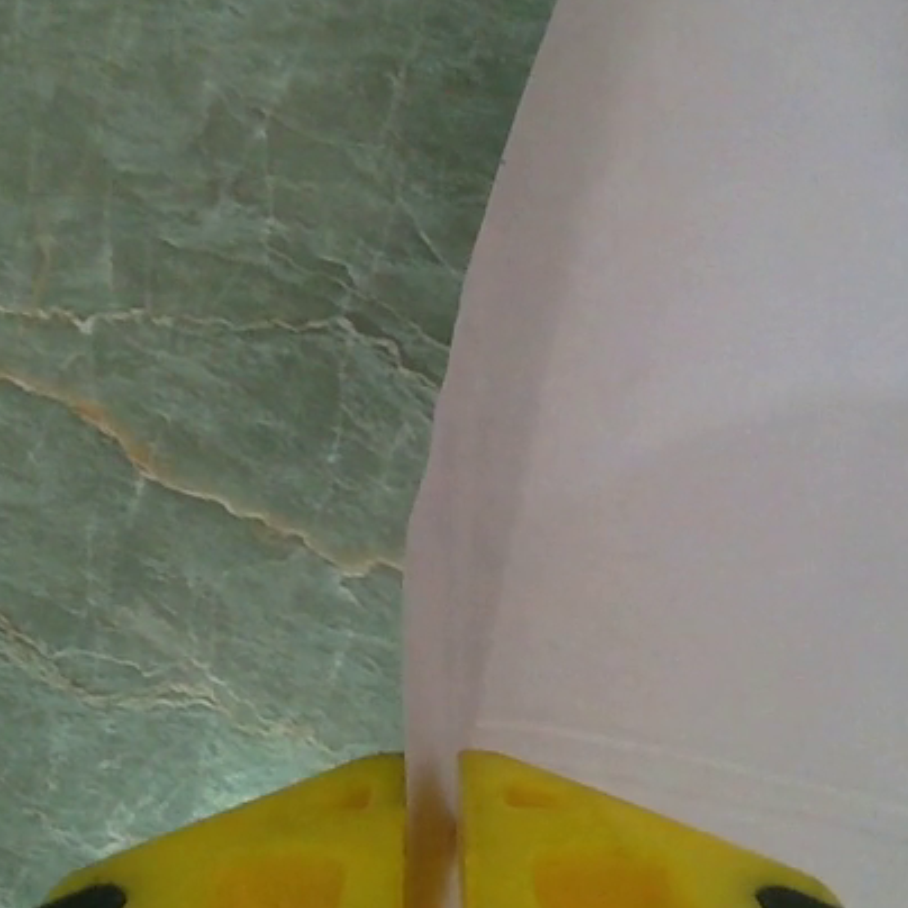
Does the hand's line of travel pass the paper @ x=803, y=302 at a distance of 0.05 meters or less? True or false?
Answer: false
The paper @ x=803, y=302: how far in front of the fingers, along the direction the hand points? I need it in metres.
Answer: around 0.066 meters
